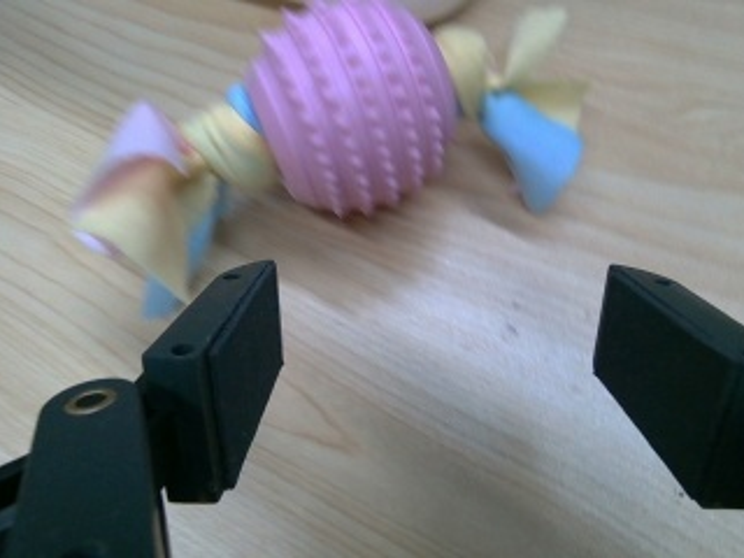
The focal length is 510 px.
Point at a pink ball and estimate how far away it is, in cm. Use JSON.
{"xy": [352, 94], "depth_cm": 11.6}
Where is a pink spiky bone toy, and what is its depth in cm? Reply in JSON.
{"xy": [333, 124], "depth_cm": 11.7}
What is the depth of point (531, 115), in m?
0.142
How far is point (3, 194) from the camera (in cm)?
16.8
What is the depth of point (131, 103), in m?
0.186
